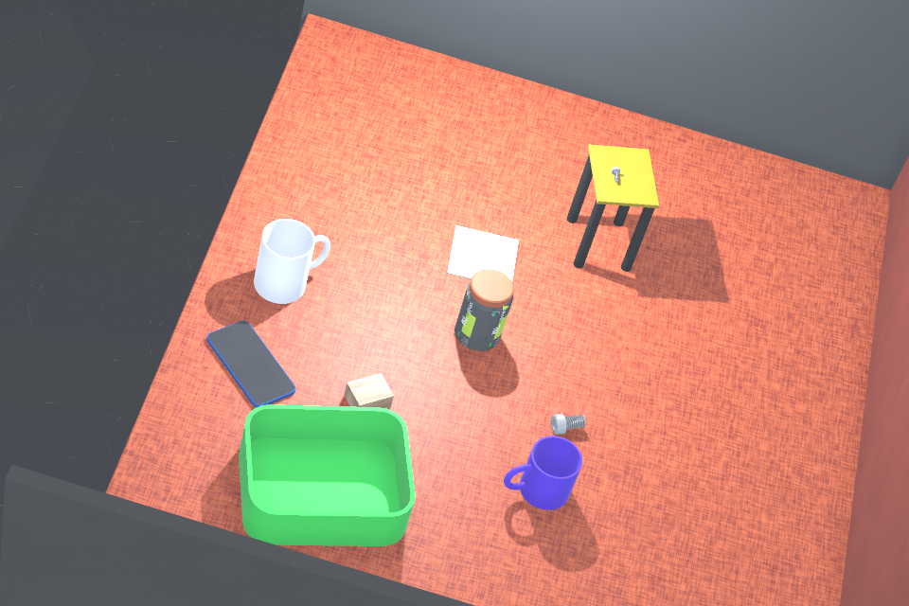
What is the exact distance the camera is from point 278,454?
10.187ft

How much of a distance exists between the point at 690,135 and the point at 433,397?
0.783 meters

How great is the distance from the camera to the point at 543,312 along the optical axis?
11.096 feet

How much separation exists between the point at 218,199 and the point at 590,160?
142.6cm

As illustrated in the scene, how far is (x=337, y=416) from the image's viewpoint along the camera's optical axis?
10.158ft

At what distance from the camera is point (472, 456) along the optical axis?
10.410 feet

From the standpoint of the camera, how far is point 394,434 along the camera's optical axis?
10.238ft

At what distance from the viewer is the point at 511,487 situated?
3.117 m

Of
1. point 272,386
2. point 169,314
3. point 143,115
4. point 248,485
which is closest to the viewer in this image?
point 248,485

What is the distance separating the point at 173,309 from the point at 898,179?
154.0 cm

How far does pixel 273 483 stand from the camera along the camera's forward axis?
3.070 metres

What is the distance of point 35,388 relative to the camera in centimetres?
420.7

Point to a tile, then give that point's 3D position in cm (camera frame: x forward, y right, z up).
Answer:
[481,253], at (343.5, 4.3, 8.0)

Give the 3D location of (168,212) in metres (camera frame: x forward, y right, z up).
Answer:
(4.567, -0.613, 0.193)

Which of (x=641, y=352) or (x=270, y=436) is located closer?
(x=270, y=436)

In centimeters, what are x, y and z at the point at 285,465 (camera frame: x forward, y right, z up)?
(309.4, -24.5, -23.5)

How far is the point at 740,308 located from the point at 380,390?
25.86 inches

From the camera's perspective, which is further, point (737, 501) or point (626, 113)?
point (626, 113)

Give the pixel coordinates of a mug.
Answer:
[286, 260]
